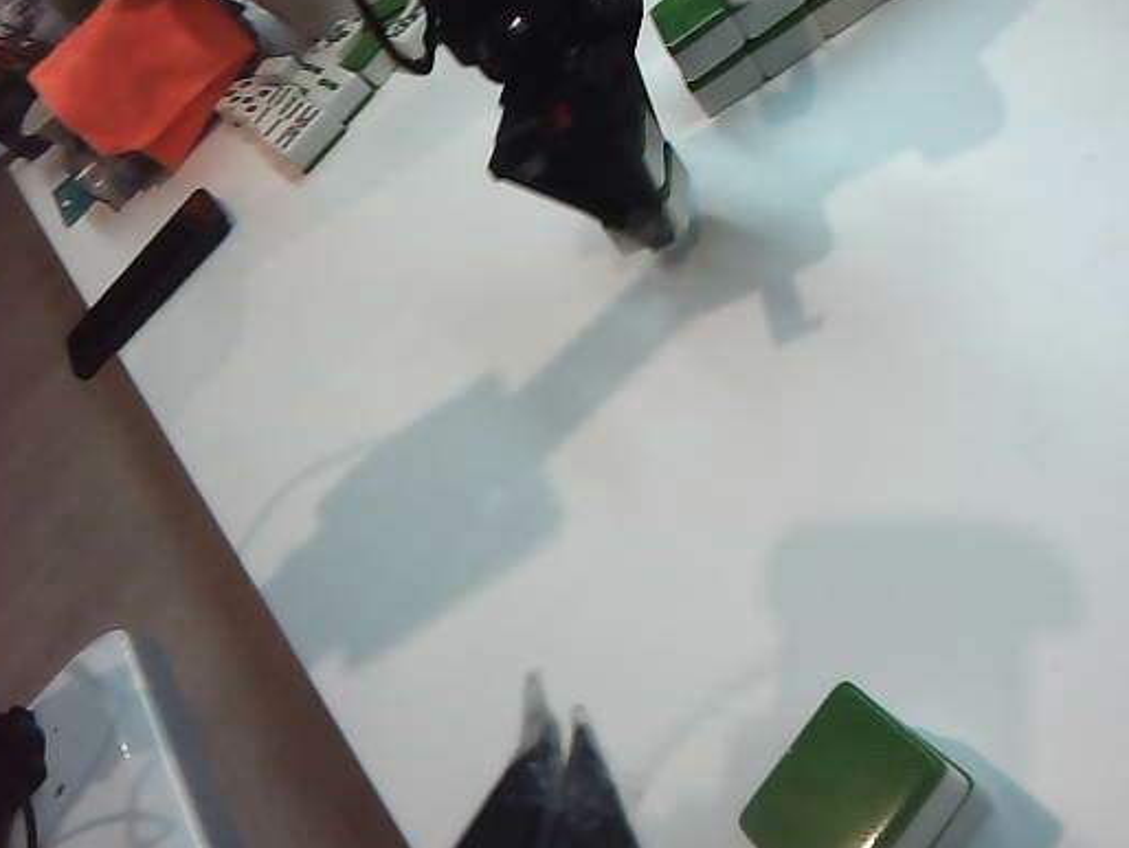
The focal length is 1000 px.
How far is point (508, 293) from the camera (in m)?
0.499
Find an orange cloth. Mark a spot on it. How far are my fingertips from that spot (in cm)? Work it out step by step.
Where the fingertips would meet: pixel (560, 724), depth ≈ 9.6 cm
Orange cloth: pixel (137, 80), depth ≈ 83.8 cm
Forward = object depth − fingertip depth = 83.8 − 9.6 = 74.2 cm
Right of the fingertips ≈ -42.2 cm
Down from the fingertips ≈ -25.0 cm
Straight-line distance = √(forward² + right² + down²) = √(74.2² + (-42.2)² + (-25.0)²) = 88.9 cm
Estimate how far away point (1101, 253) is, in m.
0.327
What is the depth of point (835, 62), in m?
0.458
